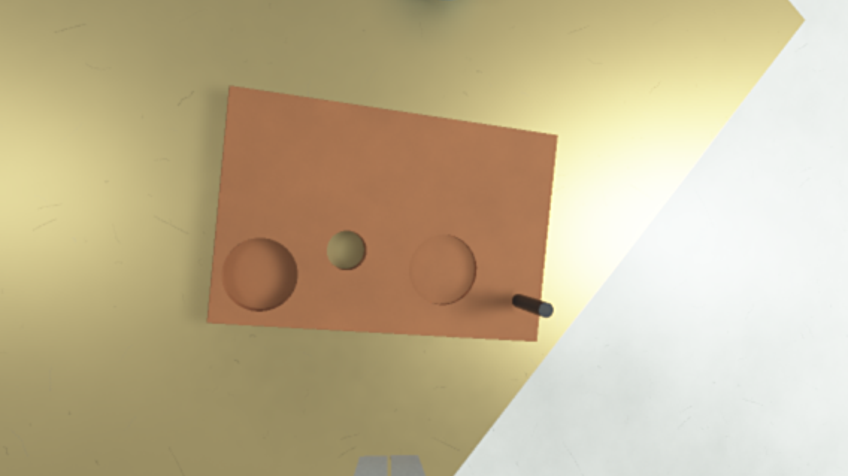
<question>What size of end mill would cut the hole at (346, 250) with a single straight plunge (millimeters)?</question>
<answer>23</answer>
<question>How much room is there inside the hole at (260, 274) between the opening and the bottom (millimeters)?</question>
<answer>9</answer>
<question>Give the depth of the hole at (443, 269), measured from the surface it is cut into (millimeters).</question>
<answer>3</answer>
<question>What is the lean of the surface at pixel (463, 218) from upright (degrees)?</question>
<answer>90</answer>
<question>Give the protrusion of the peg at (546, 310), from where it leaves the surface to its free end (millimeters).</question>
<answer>33</answer>
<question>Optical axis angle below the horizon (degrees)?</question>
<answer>74</answer>
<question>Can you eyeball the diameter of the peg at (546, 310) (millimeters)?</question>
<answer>9</answer>
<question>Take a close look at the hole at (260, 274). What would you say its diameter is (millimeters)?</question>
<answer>41</answer>
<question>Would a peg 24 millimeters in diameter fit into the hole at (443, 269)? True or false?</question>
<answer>True.</answer>
